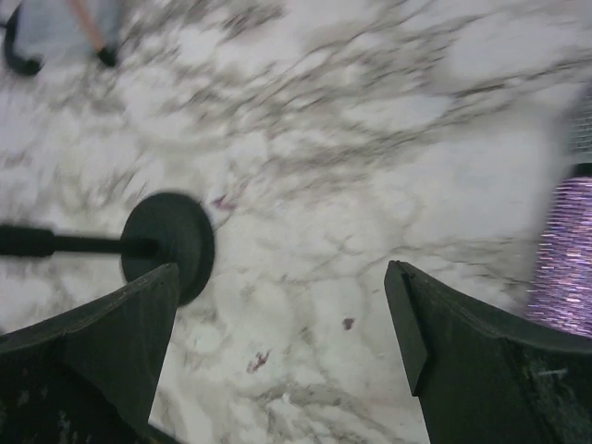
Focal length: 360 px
Advance the TCP 25 centimeters along its approach direction: would it remain short of the round-based mic holder @ (x=167, y=230)?
No
What distance is the purple glitter microphone from the camera at? In centimeters, please. Reply in plain English.
Looking through the camera, the purple glitter microphone is about 17.0 centimeters away.
Can you confirm the round-based mic holder @ (x=167, y=230) lies to the right of the end effector?
No
How far should the hand move laterally to line up with the purple glitter microphone? In centimeters, please. Reply in plain English.
Compared with the fingertips, the purple glitter microphone sits off to the side by 13.0 centimeters right.
